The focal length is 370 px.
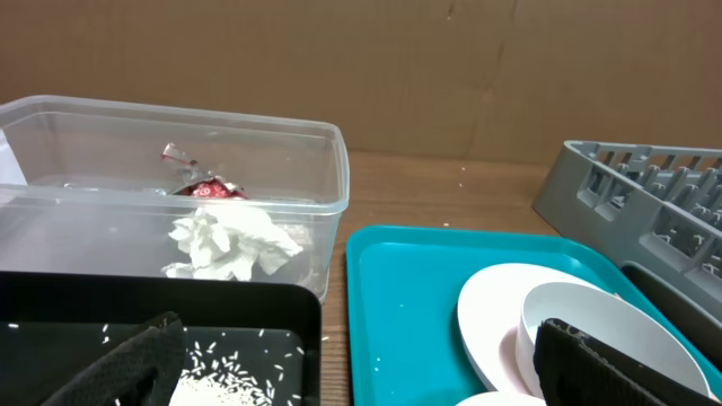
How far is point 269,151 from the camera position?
0.42m

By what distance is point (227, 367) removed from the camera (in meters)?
0.25

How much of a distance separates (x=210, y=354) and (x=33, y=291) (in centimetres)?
13.1

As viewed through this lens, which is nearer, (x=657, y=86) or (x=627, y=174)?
(x=627, y=174)

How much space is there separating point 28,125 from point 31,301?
0.20m

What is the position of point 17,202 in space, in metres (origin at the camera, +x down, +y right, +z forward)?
(-0.001, -0.223, 0.234)

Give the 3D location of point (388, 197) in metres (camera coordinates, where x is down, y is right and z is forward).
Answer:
(-0.009, 0.036, 0.504)

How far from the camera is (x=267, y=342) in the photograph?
277 mm

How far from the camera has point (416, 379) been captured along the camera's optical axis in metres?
0.27

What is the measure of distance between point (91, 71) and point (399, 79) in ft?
1.46

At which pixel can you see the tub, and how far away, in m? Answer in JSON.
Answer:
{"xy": [169, 134], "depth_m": 0.396}

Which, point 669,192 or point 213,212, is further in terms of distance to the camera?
point 669,192

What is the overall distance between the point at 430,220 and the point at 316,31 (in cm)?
31.3

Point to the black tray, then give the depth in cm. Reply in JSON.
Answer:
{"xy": [113, 296], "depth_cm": 26.2}

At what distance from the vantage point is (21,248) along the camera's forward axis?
0.844 ft

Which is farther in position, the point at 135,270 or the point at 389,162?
the point at 389,162

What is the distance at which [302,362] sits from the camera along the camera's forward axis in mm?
266

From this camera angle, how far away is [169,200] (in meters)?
0.24

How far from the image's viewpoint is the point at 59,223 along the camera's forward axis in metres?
0.25
